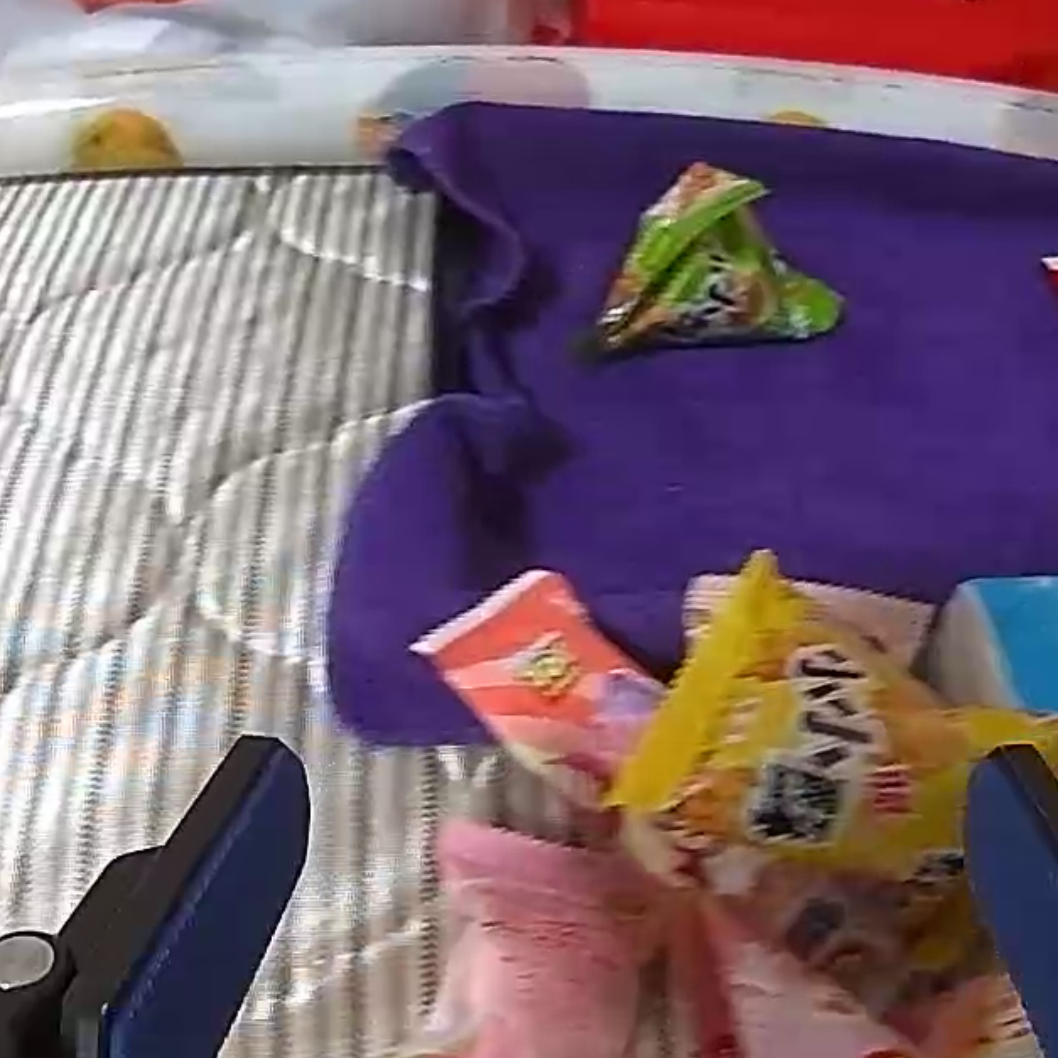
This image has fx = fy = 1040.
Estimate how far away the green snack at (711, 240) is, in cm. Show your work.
Real size: about 5.4 cm
Edges: (706, 163), (718, 345)
Size in the image = sqrt((718 - 706)^2 + (345 - 163)^2) = 182 px
Depth = focal length * real size / size in the image = 1040 * 5.4 / 182 = 30.9 cm
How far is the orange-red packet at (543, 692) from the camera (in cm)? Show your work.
Real size: about 3.0 cm
Edges: (493, 739), (606, 635)
Size in the image = sqrt((606 - 493)^2 + (739 - 635)^2) = 154 px
Depth = focal length * real size / size in the image = 1040 * 3.0 / 154 = 20.3 cm
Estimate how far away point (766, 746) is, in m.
0.166
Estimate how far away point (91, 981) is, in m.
0.067
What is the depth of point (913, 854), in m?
0.164
